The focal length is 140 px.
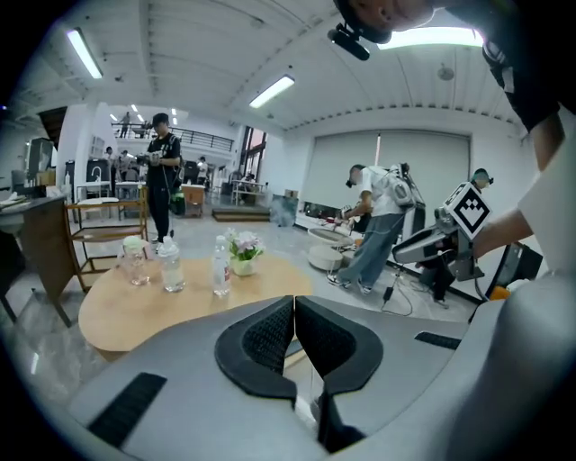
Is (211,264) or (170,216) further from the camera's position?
(170,216)

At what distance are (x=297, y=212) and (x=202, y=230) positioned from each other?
7.820ft

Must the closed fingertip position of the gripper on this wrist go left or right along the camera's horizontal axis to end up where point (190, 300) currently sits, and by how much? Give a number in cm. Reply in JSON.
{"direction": "left", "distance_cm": 35.7}

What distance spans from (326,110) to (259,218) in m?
3.10

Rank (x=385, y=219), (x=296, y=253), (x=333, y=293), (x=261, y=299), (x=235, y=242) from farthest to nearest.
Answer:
(x=296, y=253) > (x=333, y=293) > (x=385, y=219) > (x=235, y=242) > (x=261, y=299)

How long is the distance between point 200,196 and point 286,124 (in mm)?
3032

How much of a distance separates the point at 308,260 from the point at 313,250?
0.23 m

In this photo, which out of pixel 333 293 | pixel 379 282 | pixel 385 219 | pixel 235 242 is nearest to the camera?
pixel 235 242

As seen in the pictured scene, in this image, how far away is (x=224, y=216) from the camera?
309.5 centimetres

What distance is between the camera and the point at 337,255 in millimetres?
1706

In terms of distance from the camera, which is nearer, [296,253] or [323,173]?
[296,253]

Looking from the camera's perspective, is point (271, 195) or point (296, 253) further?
point (271, 195)

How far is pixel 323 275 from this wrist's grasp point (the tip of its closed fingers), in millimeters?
1564

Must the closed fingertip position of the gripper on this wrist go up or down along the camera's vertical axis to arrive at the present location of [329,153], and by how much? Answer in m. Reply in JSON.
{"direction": "up", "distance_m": 1.914}

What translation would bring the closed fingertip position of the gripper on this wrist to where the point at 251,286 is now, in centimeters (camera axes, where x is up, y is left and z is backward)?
(-18.8, 17.3, -42.2)

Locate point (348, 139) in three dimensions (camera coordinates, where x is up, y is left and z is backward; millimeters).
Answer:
(2061, -1318, -2649)

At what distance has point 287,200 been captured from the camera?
340.6cm

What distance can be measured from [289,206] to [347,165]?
1729mm

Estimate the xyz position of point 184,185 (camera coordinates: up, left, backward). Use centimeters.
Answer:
(98.7, 237.3, -251.8)

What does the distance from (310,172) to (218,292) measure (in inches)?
141.59

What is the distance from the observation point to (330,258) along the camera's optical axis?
1.57m

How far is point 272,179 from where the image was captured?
4363mm

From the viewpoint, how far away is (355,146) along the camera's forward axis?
2.57 m

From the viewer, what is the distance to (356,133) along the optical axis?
8.174 feet

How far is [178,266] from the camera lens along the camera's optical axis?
1.272 ft

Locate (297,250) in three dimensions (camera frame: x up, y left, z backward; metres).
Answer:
(-0.351, -0.103, -2.175)

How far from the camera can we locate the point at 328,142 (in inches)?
118.78
